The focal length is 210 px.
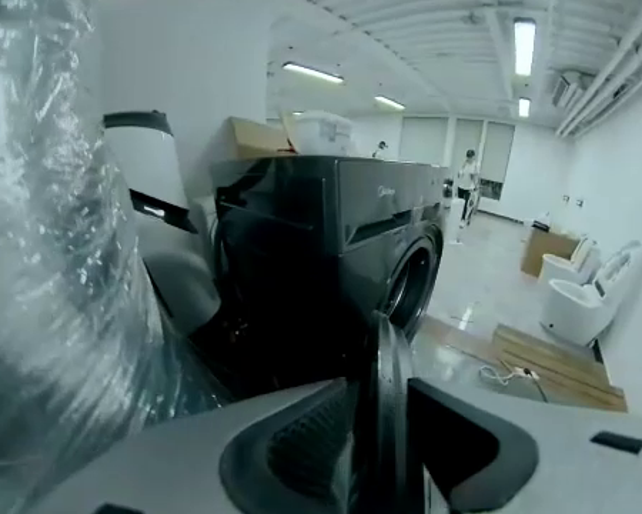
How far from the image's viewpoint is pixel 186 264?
788 millimetres

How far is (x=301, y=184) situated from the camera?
320mm

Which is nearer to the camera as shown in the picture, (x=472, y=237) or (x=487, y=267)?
(x=487, y=267)

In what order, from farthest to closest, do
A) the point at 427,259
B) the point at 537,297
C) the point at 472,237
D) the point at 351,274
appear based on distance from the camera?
the point at 472,237
the point at 537,297
the point at 427,259
the point at 351,274

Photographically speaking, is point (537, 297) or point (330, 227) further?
point (537, 297)

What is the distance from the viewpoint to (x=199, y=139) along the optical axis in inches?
46.08

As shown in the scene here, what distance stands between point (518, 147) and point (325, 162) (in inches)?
251.03

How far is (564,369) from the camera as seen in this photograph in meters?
0.69

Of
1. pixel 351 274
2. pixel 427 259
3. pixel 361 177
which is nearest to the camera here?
pixel 361 177

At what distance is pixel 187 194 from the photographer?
48.31 inches

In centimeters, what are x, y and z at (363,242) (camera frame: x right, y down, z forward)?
(6.6, -2.5, 33.9)

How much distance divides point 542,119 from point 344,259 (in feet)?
20.41

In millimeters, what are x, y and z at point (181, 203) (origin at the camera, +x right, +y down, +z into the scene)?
(-524, -201, 774)

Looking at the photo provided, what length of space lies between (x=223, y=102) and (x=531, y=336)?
8.791ft

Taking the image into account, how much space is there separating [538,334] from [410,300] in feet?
5.05

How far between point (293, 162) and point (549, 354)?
182.7 centimetres

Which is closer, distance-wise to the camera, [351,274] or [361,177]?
[361,177]

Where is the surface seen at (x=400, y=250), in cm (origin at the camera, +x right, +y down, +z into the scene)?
(16.8, -1.6, 44.1)

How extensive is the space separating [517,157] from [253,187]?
636.6 cm

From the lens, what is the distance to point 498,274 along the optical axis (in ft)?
6.71

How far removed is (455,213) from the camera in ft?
10.63

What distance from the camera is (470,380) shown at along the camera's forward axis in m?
0.73

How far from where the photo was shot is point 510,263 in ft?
7.54
